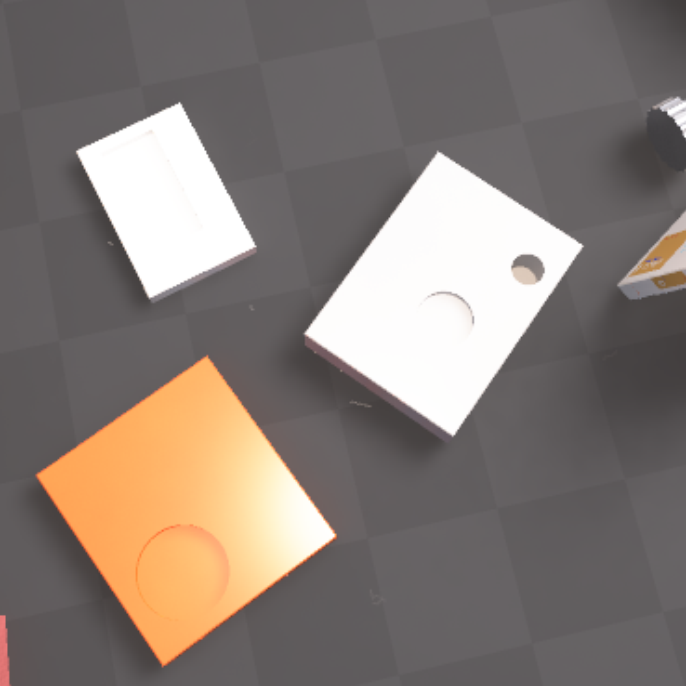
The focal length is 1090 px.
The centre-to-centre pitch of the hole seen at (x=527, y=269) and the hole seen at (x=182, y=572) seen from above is 17 centimetres.
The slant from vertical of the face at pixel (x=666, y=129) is 0 deg.
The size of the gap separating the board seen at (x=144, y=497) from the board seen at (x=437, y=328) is 3 centimetres.
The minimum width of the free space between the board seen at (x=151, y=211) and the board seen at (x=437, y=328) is 4 centimetres.
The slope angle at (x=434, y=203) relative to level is 0 deg.
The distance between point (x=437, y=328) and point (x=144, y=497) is 13 centimetres.
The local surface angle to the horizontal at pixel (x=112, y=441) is 0 deg.
